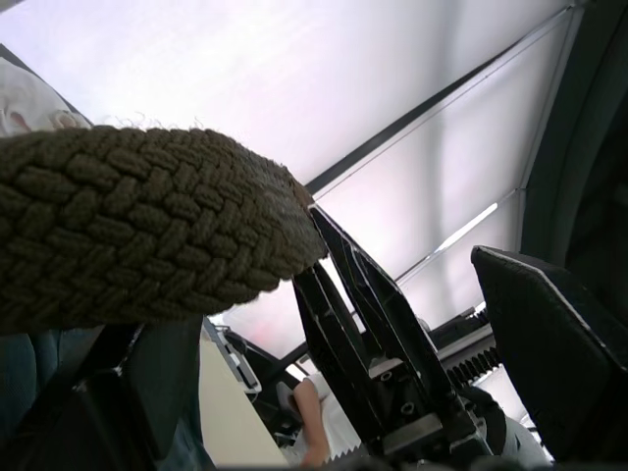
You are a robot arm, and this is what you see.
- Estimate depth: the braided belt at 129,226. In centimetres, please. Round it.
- ~6 centimetres
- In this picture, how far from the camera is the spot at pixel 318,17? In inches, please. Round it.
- ~37 inches
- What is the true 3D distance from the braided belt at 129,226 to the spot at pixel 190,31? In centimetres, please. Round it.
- ~90 centimetres
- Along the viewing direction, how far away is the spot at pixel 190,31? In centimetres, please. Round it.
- ~82 centimetres
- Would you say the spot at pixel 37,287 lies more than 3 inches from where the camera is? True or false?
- False
